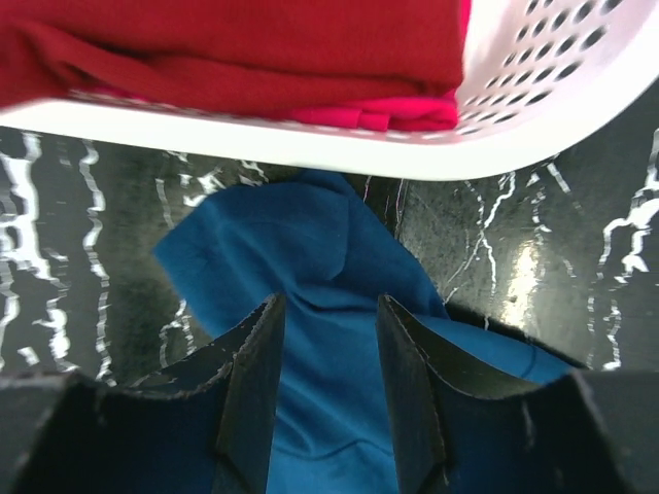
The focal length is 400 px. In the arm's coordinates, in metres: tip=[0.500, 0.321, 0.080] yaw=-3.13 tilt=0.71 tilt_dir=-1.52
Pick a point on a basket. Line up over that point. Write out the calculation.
Basket: pixel (554, 67)
Going straight down, the gripper lands at: (333, 274)
Error right in the picture ≈ 0.076 m
Error up in the picture ≈ 0.081 m
Picture right, in the arm's axes = (cos(yaw), sin(yaw)) = (cos(-3.13), sin(-3.13)) = (-1.000, -0.012)
Picture up, in the arm's axes = (-sin(yaw), cos(yaw)) = (0.012, -1.000)
Move = error right × picture right + error up × picture up = 0.076 × (-1.000, -0.012) + 0.081 × (0.012, -1.000) = (-0.075, -0.082) m
New position = tip + move = (0.500, 0.321) + (-0.075, -0.082) = (0.425, 0.239) m
Distance to move = √((-0.075)² + (-0.082)²) = 0.111 m
Already lined up (within 0.02 m)? 0.111 ≥ 0.02, so no
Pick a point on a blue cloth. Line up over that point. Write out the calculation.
Blue cloth: pixel (303, 239)
Going straight down, the gripper lands at: (333, 274)
Error right in the picture ≈ -0.014 m
Error up in the picture ≈ 0.018 m
Picture right, in the arm's axes = (cos(yaw), sin(yaw)) = (cos(-3.13), sin(-3.13)) = (-1.000, -0.012)
Picture up, in the arm's axes = (-sin(yaw), cos(yaw)) = (0.012, -1.000)
Move = error right × picture right + error up × picture up = -0.014 × (-1.000, -0.012) + 0.018 × (0.012, -1.000) = (0.014, -0.018) m
New position = tip + move = (0.500, 0.321) + (0.014, -0.018) = (0.514, 0.303) m
Distance to move = √(0.014² + (-0.018)²) = 0.023 m
Already lined up (within 0.02 m)? 0.023 ≥ 0.02, so no
